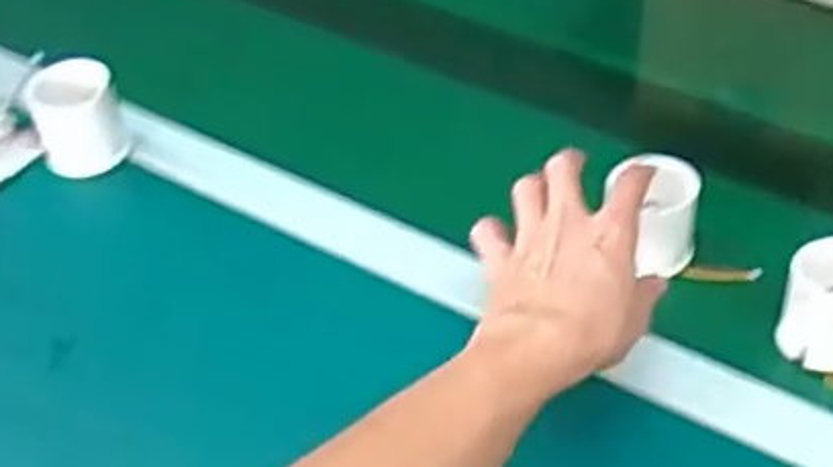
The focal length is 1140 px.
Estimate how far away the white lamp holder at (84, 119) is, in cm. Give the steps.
Edge pixels: (58, 61), (95, 178)
True size ≈ 7.9 cm
Size in the image = √((95 - 58)² + (178 - 61)²) = 123 px
Depth = focal length · true size / size in the image = 1140 · 7.9 / 123 = 73.2 cm
